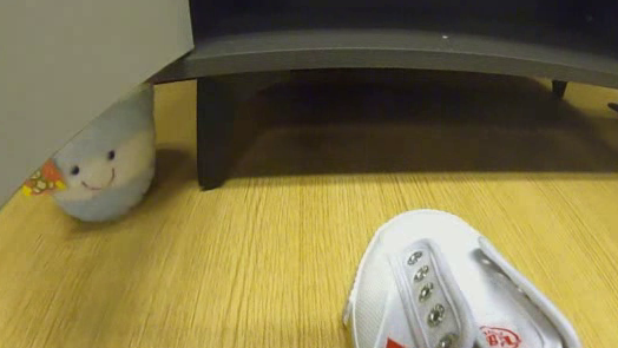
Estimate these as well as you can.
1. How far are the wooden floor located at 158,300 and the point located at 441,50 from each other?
The distance is about 26.4cm.
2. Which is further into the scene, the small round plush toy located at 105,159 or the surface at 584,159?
The surface at 584,159 is farther.
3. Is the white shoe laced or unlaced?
Unlaced, with empty eyelets
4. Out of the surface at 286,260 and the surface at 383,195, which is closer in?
The surface at 286,260, by the look of it.
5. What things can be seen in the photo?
A white shoe, a plush toy with a smiling face, a dark piece of furniture on legs, a pale panel and a wood-grain surface.
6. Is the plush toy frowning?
No, it is smiling.
